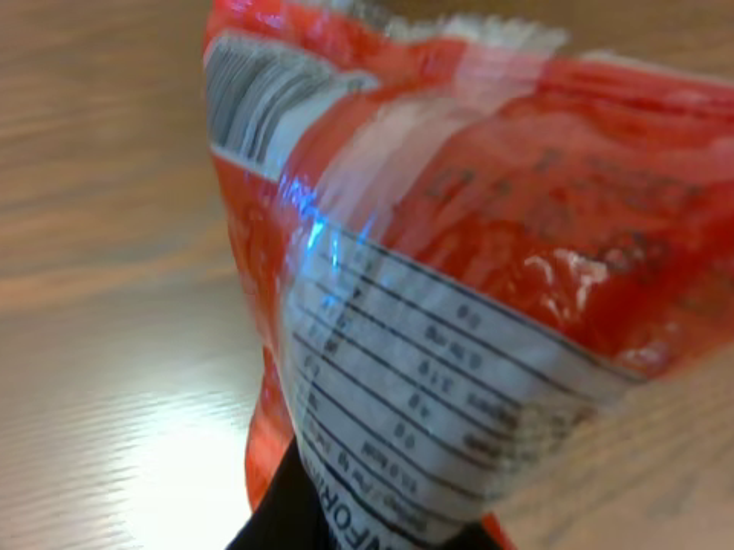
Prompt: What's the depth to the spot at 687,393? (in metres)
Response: 0.273 meters

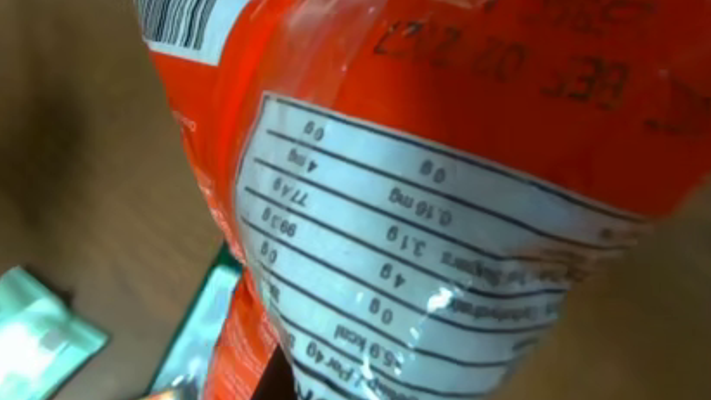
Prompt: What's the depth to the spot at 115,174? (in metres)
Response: 0.426 meters

